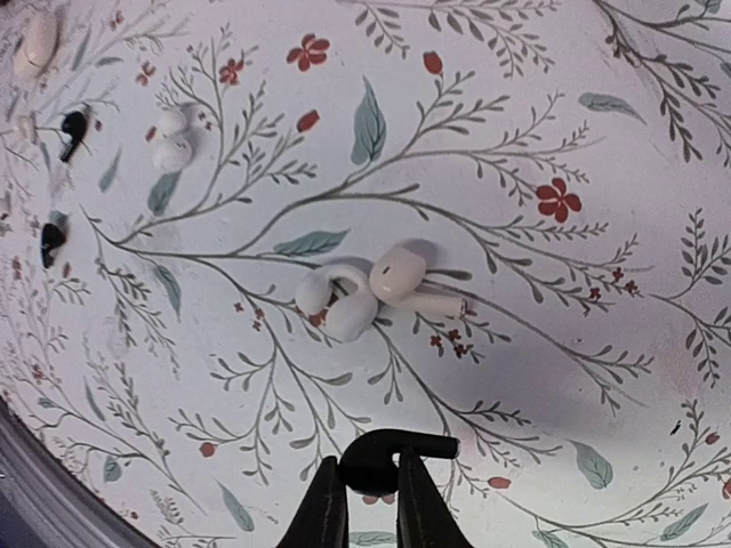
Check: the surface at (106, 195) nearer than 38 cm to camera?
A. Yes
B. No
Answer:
A. Yes
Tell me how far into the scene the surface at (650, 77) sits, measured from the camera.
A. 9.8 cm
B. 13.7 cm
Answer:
A. 9.8 cm
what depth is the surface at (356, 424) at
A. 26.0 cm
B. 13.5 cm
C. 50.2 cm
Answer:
B. 13.5 cm
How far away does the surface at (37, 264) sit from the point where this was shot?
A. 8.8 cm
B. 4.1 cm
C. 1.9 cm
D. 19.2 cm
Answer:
D. 19.2 cm
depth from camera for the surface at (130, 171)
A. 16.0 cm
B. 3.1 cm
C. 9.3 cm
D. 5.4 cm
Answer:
A. 16.0 cm
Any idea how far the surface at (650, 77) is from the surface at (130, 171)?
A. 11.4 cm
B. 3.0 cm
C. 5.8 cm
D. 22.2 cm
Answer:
D. 22.2 cm
